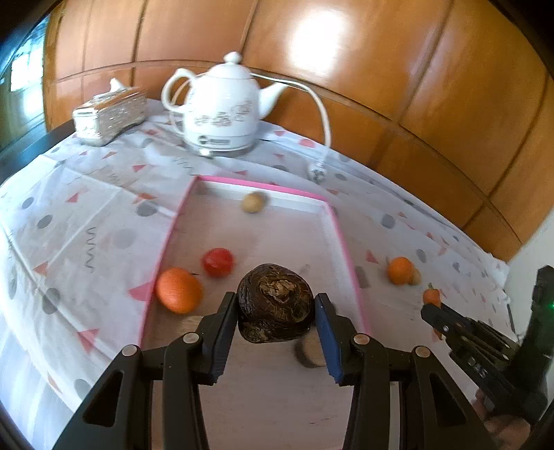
- Determine the 3D coordinates of the white kettle in the camera frame, defined as x forward, y left, z up, and express them in mm.
= (295, 87, 213)
